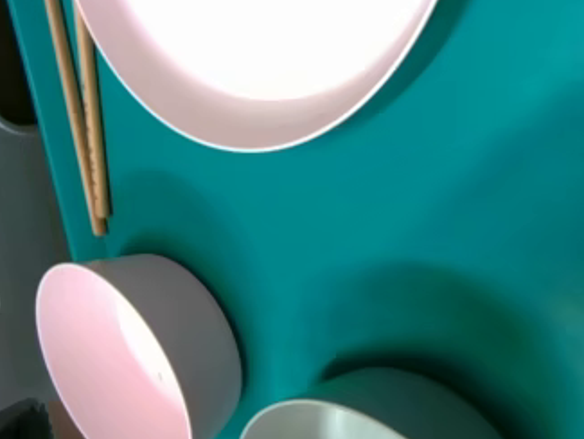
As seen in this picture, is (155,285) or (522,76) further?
(155,285)

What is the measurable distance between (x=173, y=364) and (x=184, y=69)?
0.403ft

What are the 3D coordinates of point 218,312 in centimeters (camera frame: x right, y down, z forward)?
(-3.5, 4.4, 28.2)

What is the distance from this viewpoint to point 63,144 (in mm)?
322

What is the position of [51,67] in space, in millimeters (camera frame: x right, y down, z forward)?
(-124, -79, 311)

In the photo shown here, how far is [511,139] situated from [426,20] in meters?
0.045

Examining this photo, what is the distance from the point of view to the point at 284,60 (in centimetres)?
22.0

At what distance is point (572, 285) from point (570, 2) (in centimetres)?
8.4

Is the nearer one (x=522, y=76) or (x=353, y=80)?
(x=522, y=76)

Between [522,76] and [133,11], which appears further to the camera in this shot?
[133,11]

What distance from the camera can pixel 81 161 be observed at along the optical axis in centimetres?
31.9

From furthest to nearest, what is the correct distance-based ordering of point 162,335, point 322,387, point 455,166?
point 162,335 → point 322,387 → point 455,166

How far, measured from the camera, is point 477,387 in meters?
0.211

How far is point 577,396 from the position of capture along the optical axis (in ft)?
0.612

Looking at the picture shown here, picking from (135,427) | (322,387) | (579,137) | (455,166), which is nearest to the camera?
(579,137)

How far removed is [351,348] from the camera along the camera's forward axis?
0.245 metres

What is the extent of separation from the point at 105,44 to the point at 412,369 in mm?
186

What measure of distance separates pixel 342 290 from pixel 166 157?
0.110 metres

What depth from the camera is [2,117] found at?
1.056ft

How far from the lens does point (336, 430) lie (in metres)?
0.258

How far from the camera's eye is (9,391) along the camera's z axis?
34.2 cm

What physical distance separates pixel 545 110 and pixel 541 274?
0.172 feet

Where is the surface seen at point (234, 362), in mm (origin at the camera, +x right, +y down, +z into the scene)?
(-27, 68, 280)
